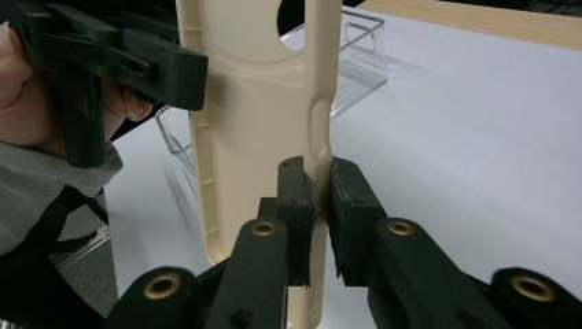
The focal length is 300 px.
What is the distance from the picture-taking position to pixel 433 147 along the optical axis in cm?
27.3

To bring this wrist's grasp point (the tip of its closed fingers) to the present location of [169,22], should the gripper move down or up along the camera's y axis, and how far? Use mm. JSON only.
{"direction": "up", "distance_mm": 91}

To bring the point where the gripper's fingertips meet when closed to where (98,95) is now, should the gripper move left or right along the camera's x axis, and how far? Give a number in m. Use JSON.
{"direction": "left", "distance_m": 0.113}

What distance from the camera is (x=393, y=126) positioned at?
30.6 centimetres

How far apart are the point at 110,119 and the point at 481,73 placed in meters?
0.354

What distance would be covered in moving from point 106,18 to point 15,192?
0.150 m

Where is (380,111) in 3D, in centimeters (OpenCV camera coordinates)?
(9.9, -5.7, 32.8)

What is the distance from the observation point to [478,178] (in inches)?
9.38

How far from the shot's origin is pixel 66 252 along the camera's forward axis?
139.2cm

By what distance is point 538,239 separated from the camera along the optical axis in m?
0.196

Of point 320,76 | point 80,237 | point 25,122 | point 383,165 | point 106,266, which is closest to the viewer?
point 320,76

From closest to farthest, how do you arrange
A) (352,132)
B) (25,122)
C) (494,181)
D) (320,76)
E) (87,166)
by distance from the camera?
(320,76) → (25,122) → (87,166) → (494,181) → (352,132)

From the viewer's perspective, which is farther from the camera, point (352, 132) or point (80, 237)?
point (80, 237)

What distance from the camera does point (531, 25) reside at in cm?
37.1

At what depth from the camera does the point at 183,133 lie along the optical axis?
1.368ft

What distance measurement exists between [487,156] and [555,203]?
2.23 inches

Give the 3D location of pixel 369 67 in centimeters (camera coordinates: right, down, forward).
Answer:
(10.3, -12.5, 38.7)

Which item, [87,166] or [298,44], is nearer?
[87,166]

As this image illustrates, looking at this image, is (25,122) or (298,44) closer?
(25,122)

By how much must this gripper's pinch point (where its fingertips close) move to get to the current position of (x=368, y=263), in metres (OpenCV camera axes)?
(0.011, 0.019, -0.037)

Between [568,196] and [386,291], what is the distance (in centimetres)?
22.4

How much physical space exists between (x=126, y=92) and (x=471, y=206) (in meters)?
0.259

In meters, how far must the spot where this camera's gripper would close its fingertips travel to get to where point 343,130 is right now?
0.223

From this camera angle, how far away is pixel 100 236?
1.405 metres

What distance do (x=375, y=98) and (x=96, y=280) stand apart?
1.391m

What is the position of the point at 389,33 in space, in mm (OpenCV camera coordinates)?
(143, -190, 432)

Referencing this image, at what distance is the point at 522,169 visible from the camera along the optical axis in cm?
23.1
